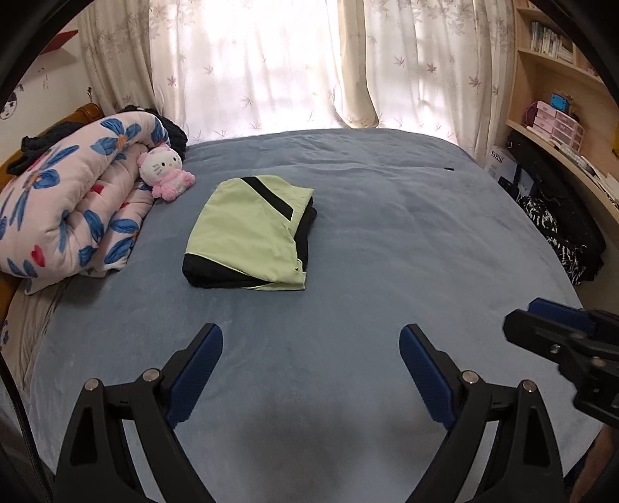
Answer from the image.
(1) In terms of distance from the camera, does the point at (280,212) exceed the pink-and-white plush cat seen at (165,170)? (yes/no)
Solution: no
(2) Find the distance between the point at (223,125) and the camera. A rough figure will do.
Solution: 959 mm
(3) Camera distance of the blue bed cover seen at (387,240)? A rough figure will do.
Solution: 521 mm
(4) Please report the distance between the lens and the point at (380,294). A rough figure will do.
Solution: 430 mm
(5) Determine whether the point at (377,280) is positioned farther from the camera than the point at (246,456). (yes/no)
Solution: yes
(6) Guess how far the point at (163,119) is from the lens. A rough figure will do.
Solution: 803 mm
